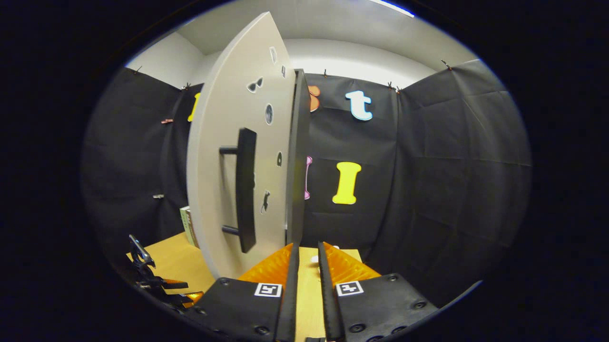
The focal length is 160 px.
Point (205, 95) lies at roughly 9 centimeters from the camera.
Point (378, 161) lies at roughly 94 centimeters from the camera.
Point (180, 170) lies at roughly 83 centimeters from the camera.
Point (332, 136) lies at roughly 92 centimeters from the camera.
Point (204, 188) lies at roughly 10 centimeters from the camera.
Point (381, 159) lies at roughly 94 centimeters from the camera.
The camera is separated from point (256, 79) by 17 centimeters.
